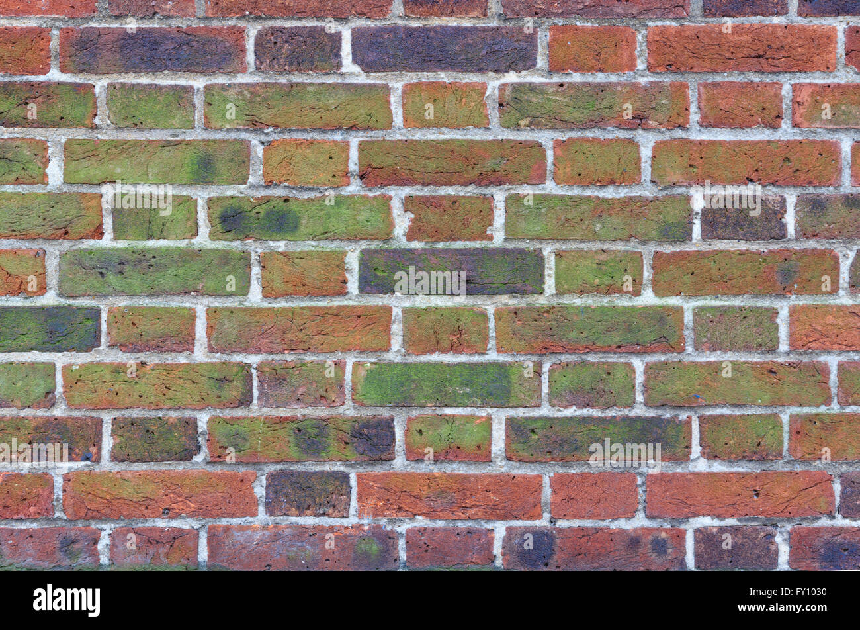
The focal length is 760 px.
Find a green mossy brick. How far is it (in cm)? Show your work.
Location: (154, 271)
Edge pixels: (59, 272), (249, 271)
Apparent size = sqrt((249 - 59)**2 + (272 - 271)**2) = 190 px
Actual size ~ 21.6 cm
Depth = focal length * actual size / apparent size = 760 * 21.6 / 190 = 86.4 cm
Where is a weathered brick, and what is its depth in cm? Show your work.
Location: (157, 494)
Edge pixels: (63, 494), (254, 494)
Apparent size = 254 - 63 = 191 px
Actual size ~ 22.1 cm
Depth = focal length * actual size / apparent size = 760 * 22.1 / 191 = 87.9 cm
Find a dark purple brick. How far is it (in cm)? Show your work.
Location: (152, 49)
Edge pixels: (59, 51), (243, 49)
Apparent size = sqrt((243 - 59)**2 + (51 - 49)**2) = 184 px
Actual size ~ 21.0 cm
Depth = focal length * actual size / apparent size = 760 * 21.0 / 184 = 86.7 cm
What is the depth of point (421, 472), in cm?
87.7
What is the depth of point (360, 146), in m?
0.865
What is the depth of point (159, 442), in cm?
87.1
